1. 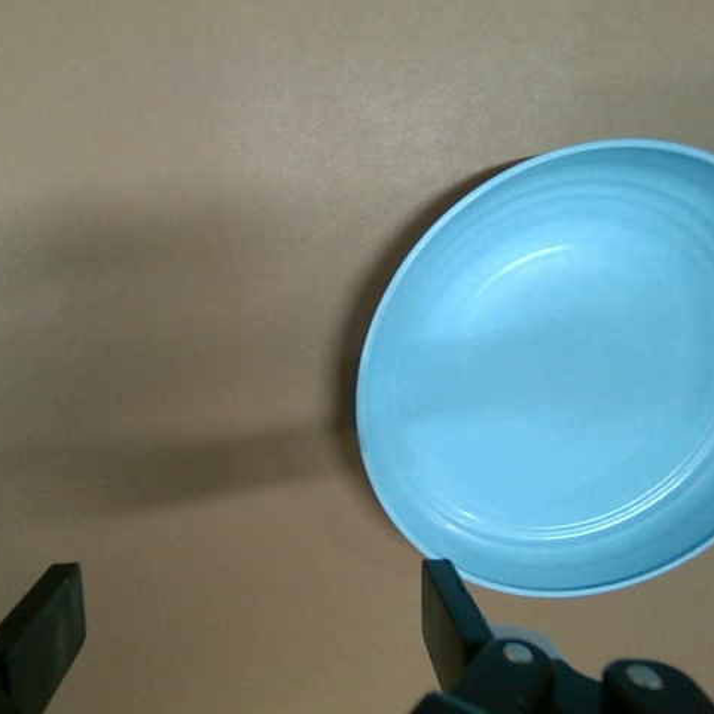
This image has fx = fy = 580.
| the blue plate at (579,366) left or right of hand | right |
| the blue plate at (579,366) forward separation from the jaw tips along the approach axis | 0.097m |
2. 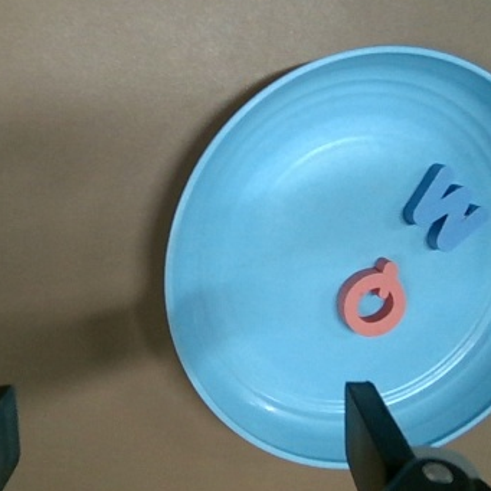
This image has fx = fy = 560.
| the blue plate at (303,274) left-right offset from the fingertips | 0.052m to the right |
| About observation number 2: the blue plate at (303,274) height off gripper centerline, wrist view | 0.006m up |
